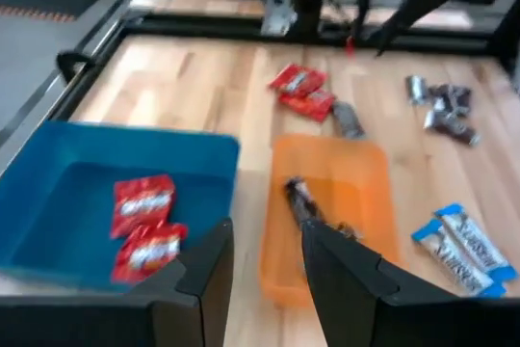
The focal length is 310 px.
the orange bin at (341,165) lateral position vs fingertips: 11.5 centimeters right.
TCP advance needed to reach the orange bin: 27.7 centimeters.
hand lateral shift for the red candy at (144,194): 12.8 centimeters left.
